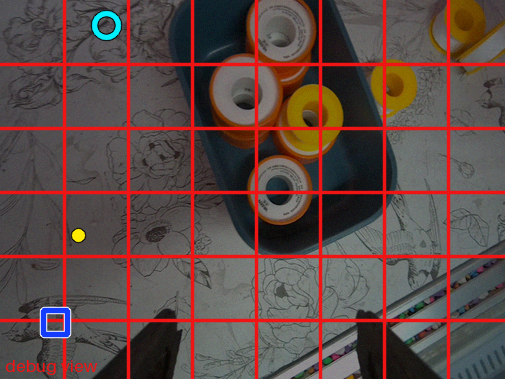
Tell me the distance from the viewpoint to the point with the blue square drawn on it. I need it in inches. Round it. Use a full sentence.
The point with the blue square drawn on it lies at roughly 10 inches from the camera.
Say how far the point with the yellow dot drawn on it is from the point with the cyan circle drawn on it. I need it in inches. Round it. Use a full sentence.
Straight-line distance, the point with the yellow dot drawn on it to the point with the cyan circle drawn on it: 9 inches.
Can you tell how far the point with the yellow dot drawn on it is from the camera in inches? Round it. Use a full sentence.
The picture puts the point with the yellow dot drawn on it at a depth of 10 inches.
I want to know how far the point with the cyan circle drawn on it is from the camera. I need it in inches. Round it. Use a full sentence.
The distance between the lens and the point with the cyan circle drawn on it is 11 inches.
